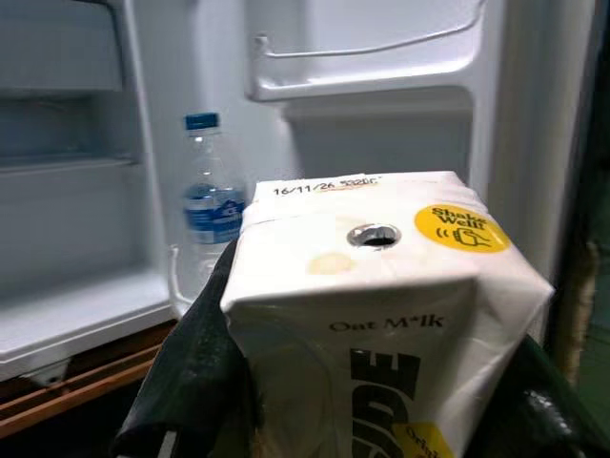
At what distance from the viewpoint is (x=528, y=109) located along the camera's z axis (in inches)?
9.54

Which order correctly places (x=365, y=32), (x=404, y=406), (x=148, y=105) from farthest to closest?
(x=148, y=105) → (x=365, y=32) → (x=404, y=406)

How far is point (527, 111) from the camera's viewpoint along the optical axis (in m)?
0.242

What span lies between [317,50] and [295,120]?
0.062m

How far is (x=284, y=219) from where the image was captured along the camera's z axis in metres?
0.070

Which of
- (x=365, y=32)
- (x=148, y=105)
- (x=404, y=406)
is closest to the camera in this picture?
(x=404, y=406)

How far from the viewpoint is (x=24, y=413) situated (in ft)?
1.322

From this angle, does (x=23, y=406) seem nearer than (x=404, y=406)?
No

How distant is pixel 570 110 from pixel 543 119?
1.6cm

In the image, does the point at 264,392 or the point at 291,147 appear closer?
the point at 264,392

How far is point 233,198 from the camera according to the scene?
0.370 meters

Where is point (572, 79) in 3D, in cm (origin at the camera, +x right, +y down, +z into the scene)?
(16.5, -8.9, 23.5)

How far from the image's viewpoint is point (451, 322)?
0.056 metres

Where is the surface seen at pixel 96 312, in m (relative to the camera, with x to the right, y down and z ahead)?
(-0.269, 0.114, 0.502)

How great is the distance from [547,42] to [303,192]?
237 mm

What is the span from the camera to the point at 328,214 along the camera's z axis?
69 millimetres

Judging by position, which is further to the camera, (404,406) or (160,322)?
(160,322)

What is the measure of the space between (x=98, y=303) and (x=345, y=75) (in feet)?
1.433

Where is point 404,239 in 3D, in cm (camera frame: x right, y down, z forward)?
(1.6, 0.2, 6.0)

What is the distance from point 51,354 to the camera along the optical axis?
1.493ft

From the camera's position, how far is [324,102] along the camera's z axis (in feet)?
0.980

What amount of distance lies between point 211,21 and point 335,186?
1.265 feet
